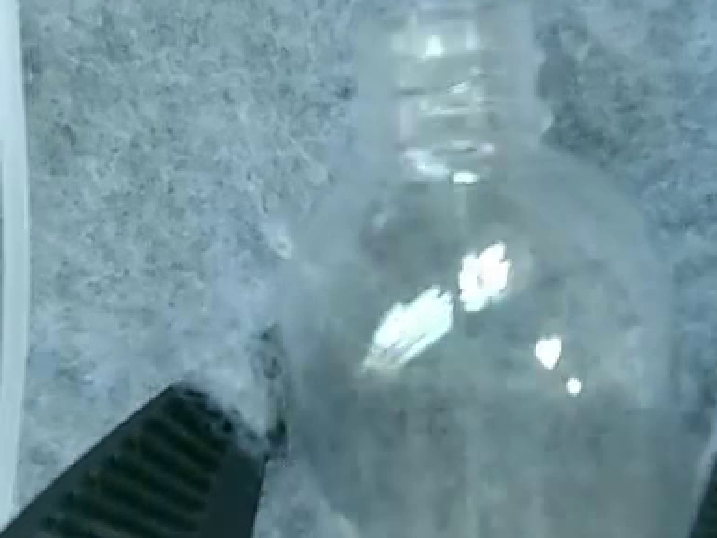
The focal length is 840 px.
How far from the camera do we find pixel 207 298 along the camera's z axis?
117mm

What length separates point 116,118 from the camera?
108 mm

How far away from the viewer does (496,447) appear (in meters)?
0.111

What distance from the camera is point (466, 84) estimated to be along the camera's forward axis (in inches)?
4.05

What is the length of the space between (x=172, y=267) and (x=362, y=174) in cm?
3.0

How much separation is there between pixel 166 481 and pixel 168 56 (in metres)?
0.052

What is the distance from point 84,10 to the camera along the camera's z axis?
0.340 ft

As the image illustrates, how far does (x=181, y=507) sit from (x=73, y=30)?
0.060 meters

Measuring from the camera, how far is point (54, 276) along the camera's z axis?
0.384 feet

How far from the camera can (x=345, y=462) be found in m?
0.118

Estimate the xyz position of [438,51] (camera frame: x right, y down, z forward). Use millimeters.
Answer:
(10, -27, 103)

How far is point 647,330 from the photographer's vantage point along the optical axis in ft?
0.355

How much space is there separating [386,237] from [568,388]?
3.0cm

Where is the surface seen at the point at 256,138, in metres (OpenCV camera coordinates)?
(-0.013, -0.017, 0.108)
